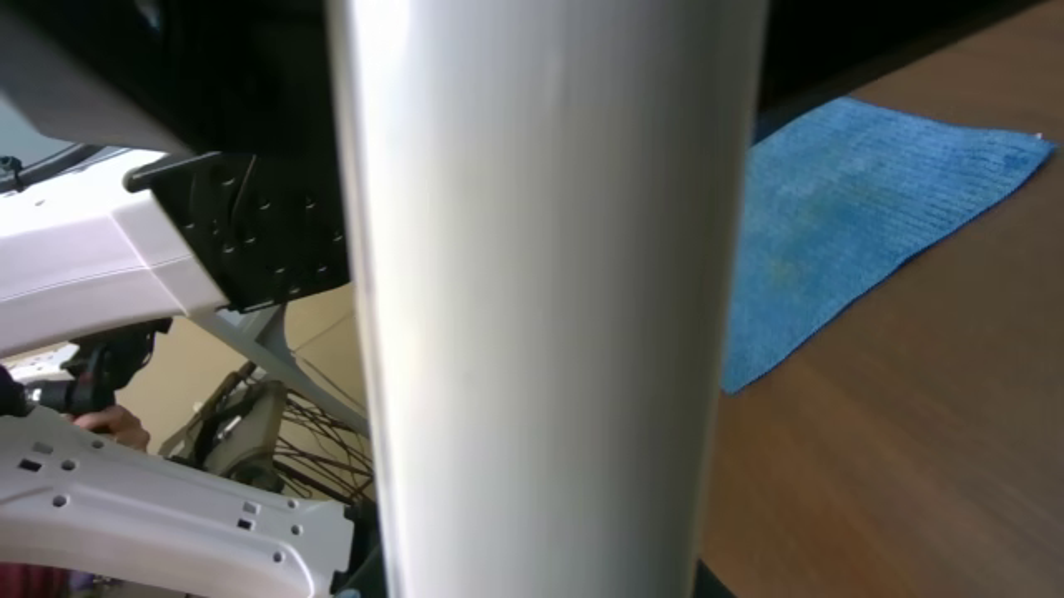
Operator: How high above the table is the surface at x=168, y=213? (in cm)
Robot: 37.7
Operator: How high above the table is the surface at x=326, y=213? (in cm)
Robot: 34.4
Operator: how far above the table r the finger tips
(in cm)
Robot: 31.1
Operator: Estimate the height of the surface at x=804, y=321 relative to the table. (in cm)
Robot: 0.0
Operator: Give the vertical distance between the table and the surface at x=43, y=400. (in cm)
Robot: 35.3
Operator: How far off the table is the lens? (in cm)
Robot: 38.2
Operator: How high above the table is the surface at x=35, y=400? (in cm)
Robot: 35.6
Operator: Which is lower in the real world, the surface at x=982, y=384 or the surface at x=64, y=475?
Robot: surface at x=982, y=384
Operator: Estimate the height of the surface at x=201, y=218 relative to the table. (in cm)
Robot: 36.9
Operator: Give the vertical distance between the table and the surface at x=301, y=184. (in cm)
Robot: 35.6
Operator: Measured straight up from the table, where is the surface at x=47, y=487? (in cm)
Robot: 32.8
